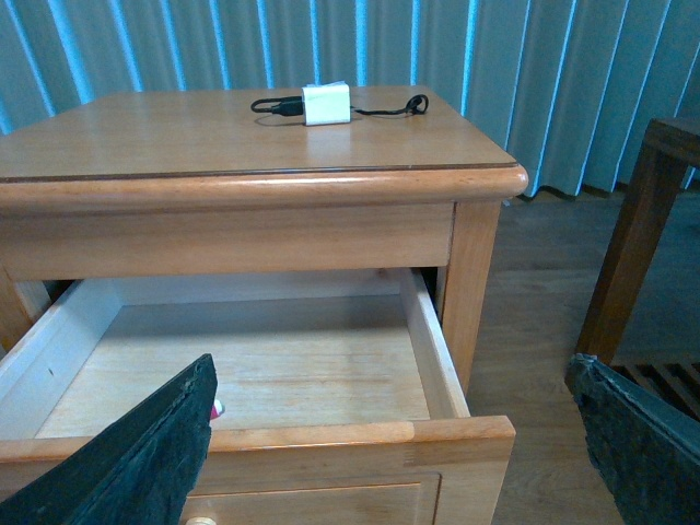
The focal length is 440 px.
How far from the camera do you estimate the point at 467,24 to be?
1.263m

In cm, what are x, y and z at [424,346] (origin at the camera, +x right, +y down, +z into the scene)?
(6.6, 6.9, 38.5)

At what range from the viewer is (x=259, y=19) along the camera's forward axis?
1.197 metres

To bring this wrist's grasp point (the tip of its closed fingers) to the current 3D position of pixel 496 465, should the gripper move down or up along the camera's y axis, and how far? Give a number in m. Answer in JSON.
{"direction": "down", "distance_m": 0.090}

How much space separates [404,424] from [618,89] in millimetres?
1596

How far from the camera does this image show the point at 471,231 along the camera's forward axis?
358mm

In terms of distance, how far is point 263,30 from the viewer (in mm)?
1214

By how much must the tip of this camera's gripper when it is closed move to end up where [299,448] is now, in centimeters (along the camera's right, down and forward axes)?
(-3.5, 7.4, 13.1)

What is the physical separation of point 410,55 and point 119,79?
836 millimetres

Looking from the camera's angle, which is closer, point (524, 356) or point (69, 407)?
point (69, 407)

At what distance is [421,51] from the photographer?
1.297 metres

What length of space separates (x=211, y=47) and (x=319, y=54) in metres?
0.306

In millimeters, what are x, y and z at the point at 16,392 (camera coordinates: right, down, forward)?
(-265, 99, 343)

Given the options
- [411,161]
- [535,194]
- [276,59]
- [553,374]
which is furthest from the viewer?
[535,194]

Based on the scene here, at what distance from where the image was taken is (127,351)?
0.454 meters

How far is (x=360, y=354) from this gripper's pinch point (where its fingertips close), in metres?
0.344

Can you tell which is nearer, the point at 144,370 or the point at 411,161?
the point at 411,161

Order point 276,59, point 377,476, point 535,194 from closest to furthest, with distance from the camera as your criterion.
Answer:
point 377,476
point 276,59
point 535,194

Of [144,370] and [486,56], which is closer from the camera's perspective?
[144,370]

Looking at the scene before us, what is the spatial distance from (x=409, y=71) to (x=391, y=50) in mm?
82

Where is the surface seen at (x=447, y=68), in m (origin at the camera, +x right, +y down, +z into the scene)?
(0.297, -0.610, 1.324)

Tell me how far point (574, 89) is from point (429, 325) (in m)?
1.401

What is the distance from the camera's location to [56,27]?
3.642 ft

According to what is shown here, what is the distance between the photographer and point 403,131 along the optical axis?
42.5cm

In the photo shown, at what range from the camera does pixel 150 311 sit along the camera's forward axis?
0.512 meters

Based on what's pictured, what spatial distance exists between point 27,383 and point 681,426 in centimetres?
43.5

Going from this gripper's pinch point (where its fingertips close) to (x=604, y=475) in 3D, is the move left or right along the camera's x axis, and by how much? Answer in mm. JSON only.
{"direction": "right", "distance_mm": 44}
